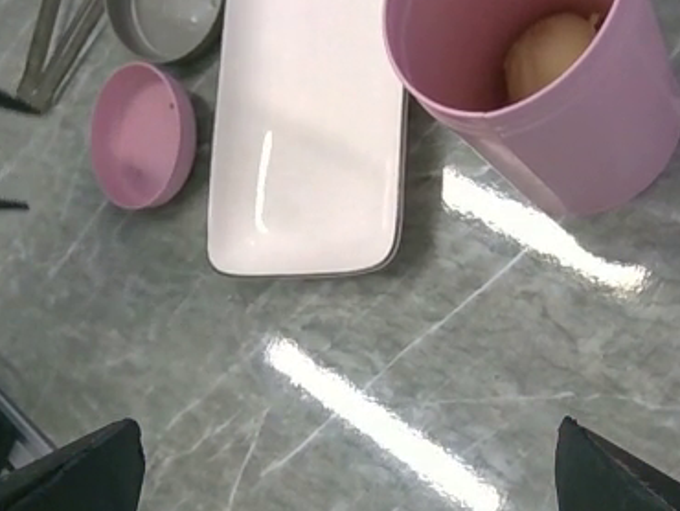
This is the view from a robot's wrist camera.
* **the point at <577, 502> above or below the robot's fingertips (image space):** below
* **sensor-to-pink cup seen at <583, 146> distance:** 32 centimetres
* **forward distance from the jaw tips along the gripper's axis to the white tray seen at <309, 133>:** 36 centimetres
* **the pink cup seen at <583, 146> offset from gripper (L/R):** 10 centimetres right
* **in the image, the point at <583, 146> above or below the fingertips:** above
